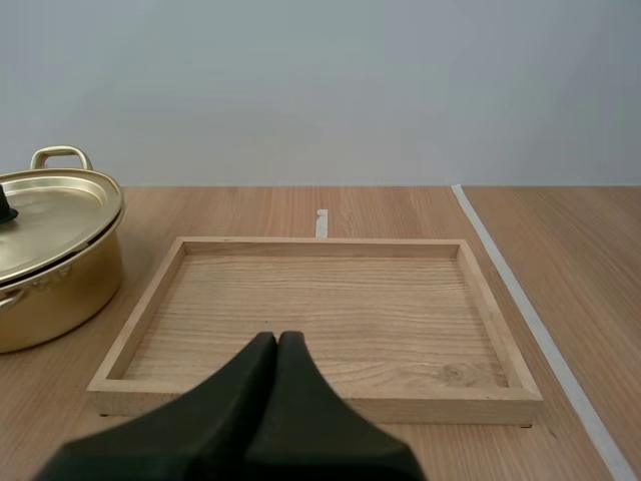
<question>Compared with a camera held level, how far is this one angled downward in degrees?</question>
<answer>35</answer>
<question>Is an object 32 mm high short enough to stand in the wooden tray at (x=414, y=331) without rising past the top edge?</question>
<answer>no</answer>
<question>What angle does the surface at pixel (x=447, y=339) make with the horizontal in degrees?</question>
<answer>1</answer>
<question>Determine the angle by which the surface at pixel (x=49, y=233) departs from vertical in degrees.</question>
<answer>82</answer>
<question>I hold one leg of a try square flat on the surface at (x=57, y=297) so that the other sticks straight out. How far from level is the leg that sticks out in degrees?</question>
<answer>13</answer>
